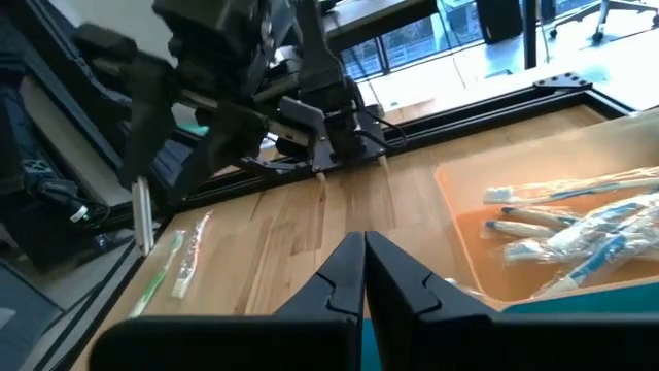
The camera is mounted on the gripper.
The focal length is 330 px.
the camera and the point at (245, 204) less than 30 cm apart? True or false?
false
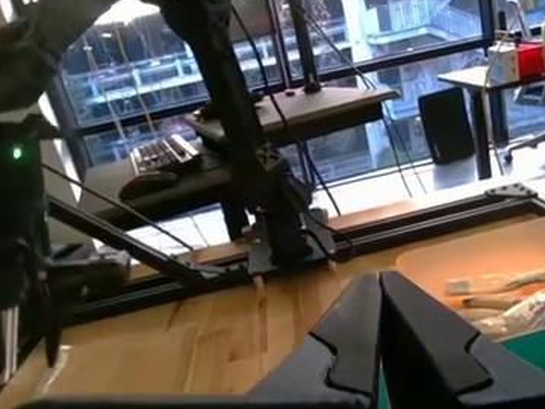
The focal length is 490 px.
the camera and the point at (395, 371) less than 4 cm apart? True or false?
false
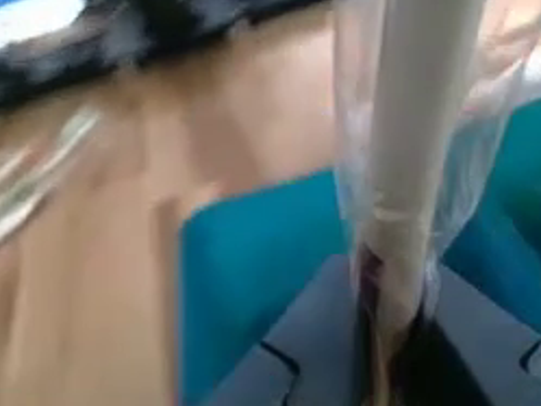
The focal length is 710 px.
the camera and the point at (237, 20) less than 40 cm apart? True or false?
false
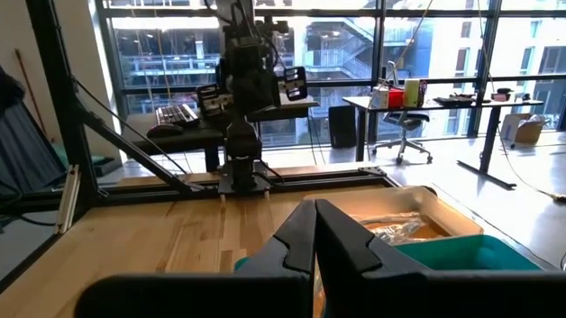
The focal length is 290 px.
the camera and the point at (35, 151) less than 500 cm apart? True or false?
true
